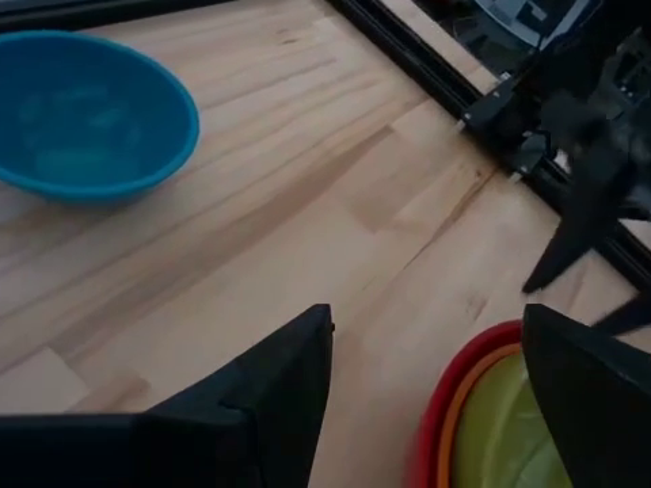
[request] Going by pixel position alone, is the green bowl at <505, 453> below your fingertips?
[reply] yes
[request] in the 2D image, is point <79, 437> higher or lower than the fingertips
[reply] lower
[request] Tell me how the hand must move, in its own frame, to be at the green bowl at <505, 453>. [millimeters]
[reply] 58 mm to the right; 152 mm down; 111 mm forward
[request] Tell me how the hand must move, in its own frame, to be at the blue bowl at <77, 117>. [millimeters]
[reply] 265 mm to the left; 35 mm up; 269 mm forward
